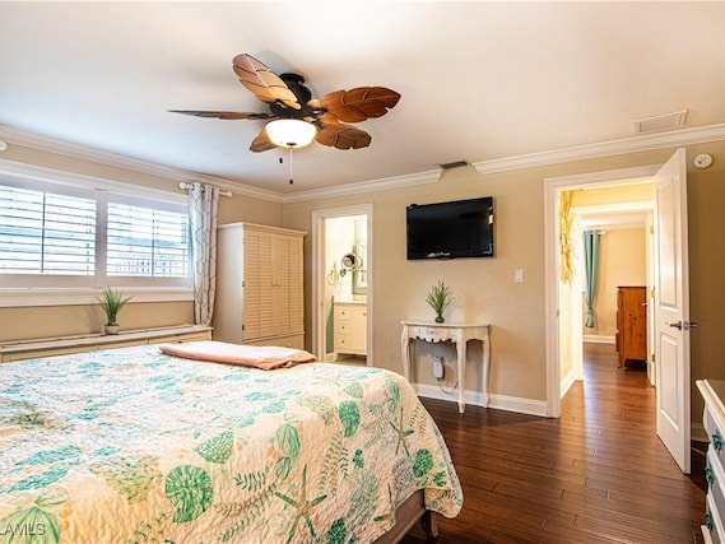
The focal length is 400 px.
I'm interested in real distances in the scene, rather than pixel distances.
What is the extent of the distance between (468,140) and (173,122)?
2.13 m

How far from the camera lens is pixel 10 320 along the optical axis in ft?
9.43

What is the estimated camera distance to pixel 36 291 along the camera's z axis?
299 centimetres

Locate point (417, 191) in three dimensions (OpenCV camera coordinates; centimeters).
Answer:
(57, -83, 416)

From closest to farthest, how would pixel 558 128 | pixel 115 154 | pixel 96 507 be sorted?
1. pixel 96 507
2. pixel 558 128
3. pixel 115 154

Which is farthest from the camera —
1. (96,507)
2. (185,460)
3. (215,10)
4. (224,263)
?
(224,263)

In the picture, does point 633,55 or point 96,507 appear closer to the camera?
point 96,507

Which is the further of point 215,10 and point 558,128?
point 558,128

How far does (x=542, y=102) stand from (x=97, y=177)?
11.2ft

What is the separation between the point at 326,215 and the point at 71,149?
2460 mm

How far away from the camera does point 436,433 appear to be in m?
1.84

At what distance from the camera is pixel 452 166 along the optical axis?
3842mm

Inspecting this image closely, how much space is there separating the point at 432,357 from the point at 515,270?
1.18 m

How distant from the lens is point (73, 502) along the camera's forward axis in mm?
756

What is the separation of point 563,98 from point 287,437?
7.82ft

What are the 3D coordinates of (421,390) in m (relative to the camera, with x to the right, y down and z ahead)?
(0.60, 1.21, 4.13)

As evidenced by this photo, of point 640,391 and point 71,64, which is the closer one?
point 71,64

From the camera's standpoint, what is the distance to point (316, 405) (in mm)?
1338

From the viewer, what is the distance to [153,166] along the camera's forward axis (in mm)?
3707

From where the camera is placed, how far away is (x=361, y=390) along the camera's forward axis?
60.7 inches

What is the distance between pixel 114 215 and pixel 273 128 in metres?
2.09

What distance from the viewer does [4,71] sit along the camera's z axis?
6.87 feet

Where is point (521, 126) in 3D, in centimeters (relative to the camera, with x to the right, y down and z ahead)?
(111, -101, 281)
